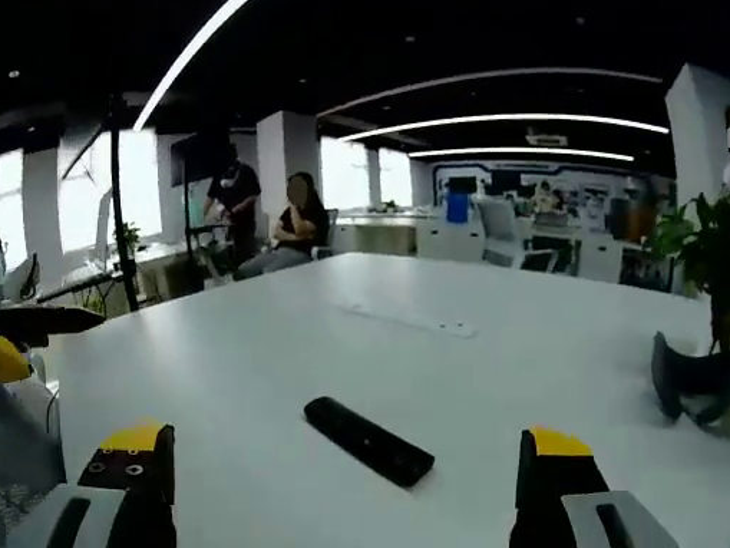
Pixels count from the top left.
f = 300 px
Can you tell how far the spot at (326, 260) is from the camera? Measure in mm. 1161 mm
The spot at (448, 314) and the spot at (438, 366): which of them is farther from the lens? the spot at (448, 314)
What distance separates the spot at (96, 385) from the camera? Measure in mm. 302 mm
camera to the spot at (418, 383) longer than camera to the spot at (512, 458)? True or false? true
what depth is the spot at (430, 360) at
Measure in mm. 413 mm
